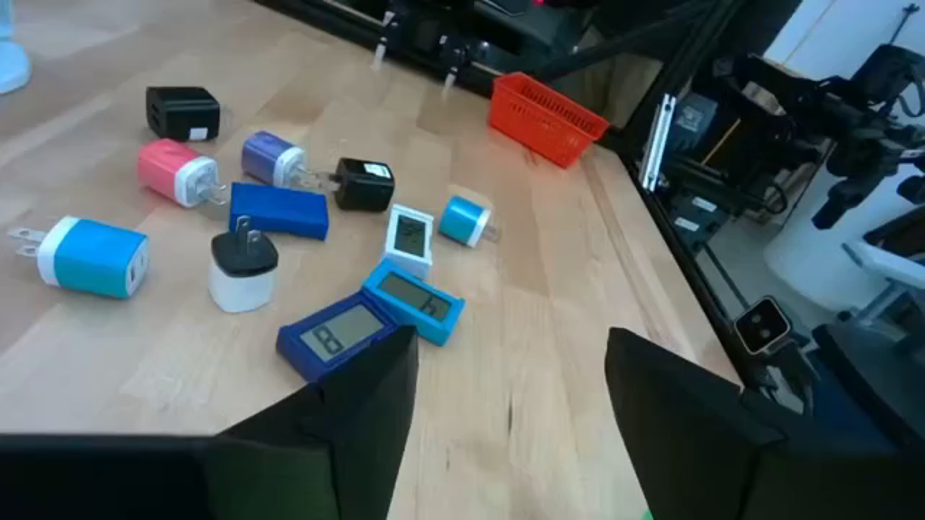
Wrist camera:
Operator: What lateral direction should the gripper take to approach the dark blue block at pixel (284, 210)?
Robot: Left.
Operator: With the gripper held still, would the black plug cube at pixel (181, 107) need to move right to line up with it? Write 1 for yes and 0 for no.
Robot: 1
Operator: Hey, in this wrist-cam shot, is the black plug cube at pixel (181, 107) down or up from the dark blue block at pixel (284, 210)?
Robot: Up.
